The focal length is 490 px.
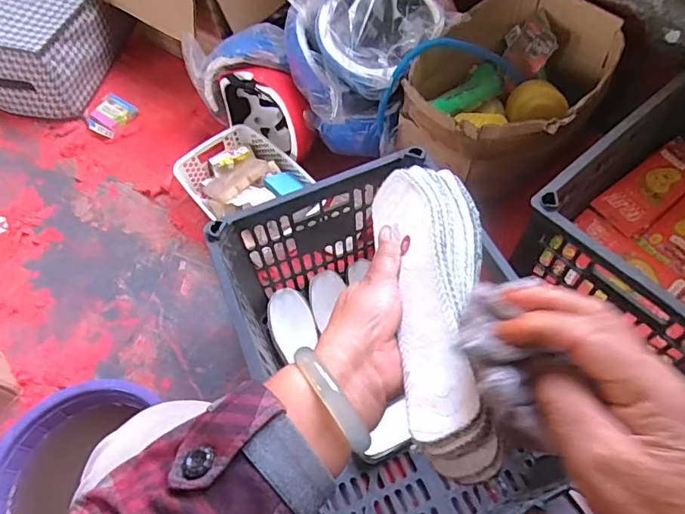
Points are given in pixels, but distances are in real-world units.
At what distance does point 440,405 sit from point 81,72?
128.1 cm

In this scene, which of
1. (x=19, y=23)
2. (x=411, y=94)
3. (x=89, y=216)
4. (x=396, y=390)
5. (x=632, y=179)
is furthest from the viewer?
(x=19, y=23)

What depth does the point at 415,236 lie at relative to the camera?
355mm

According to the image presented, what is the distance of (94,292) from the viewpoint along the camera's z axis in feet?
3.16

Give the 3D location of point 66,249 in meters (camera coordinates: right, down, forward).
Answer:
(-0.583, -0.015, 1.026)

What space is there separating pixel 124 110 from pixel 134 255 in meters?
0.45

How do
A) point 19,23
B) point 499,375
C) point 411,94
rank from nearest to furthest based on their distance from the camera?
point 499,375, point 411,94, point 19,23

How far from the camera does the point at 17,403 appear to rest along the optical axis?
2.803 ft

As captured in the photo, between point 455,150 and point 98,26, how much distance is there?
0.99 m

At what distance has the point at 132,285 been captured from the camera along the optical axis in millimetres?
959

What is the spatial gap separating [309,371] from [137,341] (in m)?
0.70

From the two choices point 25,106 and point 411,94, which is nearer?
point 411,94

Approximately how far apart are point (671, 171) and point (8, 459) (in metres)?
1.22

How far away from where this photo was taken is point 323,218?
759 millimetres

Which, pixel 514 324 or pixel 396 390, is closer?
pixel 514 324

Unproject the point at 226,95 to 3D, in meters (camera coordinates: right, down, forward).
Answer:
(-0.247, -0.346, 1.040)

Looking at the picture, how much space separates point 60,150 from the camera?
45.63 inches

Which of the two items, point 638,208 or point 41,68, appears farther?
point 41,68

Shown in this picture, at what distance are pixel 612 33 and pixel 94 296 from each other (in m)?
1.08

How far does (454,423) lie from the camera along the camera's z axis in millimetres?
262

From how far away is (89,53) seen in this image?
121.6 cm

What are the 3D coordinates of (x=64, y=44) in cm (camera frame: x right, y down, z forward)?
(-64.5, -49.2, 112.7)

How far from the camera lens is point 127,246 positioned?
3.315ft
